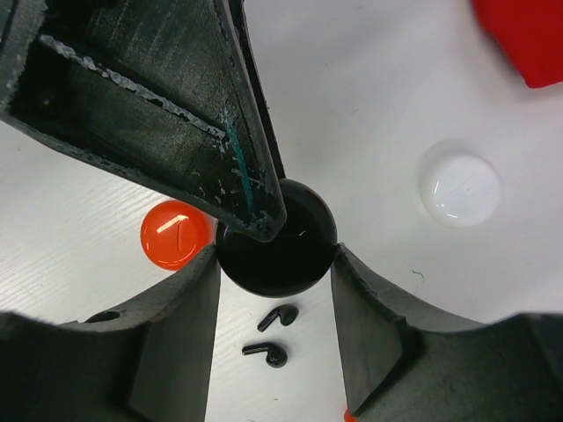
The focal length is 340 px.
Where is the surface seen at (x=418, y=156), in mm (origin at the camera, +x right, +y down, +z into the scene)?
(95, -39, 238)

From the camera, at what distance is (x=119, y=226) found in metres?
0.251

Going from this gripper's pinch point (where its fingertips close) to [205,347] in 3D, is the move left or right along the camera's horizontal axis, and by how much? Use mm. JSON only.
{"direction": "left", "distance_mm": 21}

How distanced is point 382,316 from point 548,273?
9.05 inches

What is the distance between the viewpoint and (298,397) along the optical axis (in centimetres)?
24.7

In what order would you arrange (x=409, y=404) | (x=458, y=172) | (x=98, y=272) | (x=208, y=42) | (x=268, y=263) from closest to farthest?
(x=409, y=404), (x=208, y=42), (x=268, y=263), (x=458, y=172), (x=98, y=272)

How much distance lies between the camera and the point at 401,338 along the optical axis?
61 millimetres

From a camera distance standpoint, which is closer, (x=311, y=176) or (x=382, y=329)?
(x=382, y=329)

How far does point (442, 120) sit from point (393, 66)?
1.98 inches

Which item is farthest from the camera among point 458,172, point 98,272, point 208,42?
point 98,272

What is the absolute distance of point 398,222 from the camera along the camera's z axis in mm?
240

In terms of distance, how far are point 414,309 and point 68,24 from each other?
0.102m

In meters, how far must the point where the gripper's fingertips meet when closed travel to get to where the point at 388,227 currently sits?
0.119

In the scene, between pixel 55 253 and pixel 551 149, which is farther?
pixel 55 253

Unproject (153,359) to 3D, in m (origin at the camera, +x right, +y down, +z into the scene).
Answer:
(-0.024, 0.027, 0.063)

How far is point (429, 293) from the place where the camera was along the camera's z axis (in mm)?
240

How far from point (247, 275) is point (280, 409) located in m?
0.166

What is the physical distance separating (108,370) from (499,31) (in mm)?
267

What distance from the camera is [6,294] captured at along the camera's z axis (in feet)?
0.845

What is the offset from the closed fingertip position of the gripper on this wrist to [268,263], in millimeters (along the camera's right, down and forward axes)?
(-3, 3, -19)

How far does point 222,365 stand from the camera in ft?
0.817

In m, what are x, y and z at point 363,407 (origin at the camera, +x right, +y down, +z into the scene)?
(0.022, 0.051, 0.089)

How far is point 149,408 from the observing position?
0.068m

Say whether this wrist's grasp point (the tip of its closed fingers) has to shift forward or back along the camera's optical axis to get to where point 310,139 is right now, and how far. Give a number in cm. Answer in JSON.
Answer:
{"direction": "forward", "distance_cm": 9.3}

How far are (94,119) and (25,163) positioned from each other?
218 millimetres

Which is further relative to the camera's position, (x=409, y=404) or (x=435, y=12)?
(x=435, y=12)

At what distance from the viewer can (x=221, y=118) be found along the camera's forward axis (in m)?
0.094
